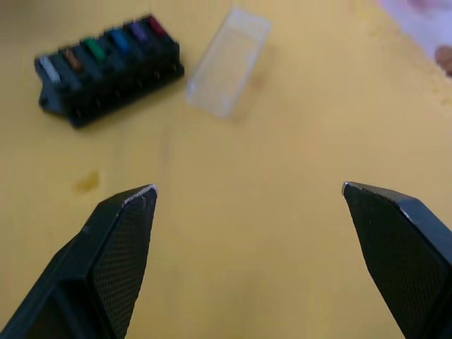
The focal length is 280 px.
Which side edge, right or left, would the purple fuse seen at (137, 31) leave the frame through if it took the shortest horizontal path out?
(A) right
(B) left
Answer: (B) left
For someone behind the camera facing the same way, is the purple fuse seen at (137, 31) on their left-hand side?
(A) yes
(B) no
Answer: (A) yes
